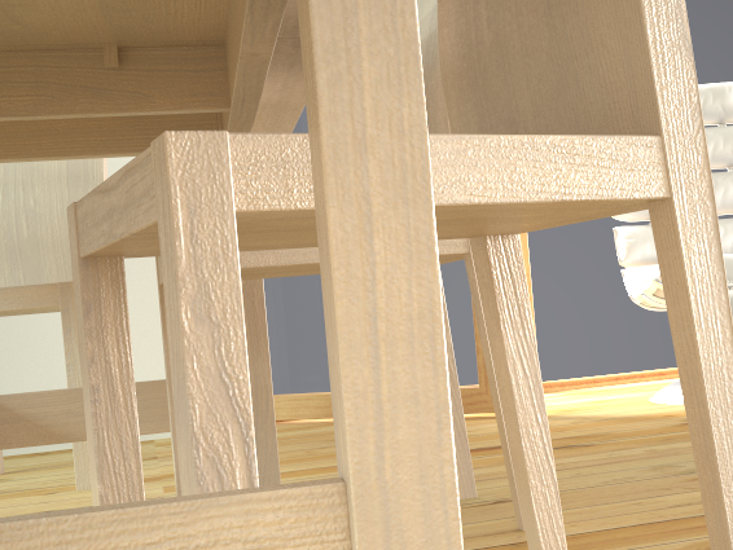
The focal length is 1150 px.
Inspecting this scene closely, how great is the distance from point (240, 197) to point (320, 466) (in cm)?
179

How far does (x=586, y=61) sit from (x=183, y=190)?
412mm

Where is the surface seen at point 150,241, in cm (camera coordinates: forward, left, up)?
(92, 17, 3)

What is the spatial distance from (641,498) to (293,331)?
194cm

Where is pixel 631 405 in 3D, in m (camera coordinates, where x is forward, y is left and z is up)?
(3.14, -0.74, -0.36)

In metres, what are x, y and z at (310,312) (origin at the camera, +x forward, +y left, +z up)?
(3.50, 0.17, -0.11)

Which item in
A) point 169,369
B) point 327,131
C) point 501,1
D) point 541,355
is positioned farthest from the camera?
point 541,355

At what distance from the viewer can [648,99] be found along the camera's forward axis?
2.96ft

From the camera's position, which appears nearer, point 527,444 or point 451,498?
point 451,498

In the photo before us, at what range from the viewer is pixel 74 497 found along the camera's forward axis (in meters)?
2.36

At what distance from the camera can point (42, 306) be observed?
247 cm

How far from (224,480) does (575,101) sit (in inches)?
18.8

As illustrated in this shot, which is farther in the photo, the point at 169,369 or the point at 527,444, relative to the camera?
the point at 169,369

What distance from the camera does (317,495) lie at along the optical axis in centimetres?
58

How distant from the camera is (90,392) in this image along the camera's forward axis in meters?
1.05

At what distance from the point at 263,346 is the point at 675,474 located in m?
0.75

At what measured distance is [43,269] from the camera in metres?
2.87

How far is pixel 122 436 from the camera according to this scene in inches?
41.6

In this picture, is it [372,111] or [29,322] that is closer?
[372,111]

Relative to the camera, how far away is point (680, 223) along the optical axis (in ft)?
2.93

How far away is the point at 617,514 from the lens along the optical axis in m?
1.61

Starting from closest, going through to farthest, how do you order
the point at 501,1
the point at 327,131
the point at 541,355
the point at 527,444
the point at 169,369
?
the point at 327,131 → the point at 501,1 → the point at 527,444 → the point at 169,369 → the point at 541,355

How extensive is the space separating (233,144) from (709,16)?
3676mm
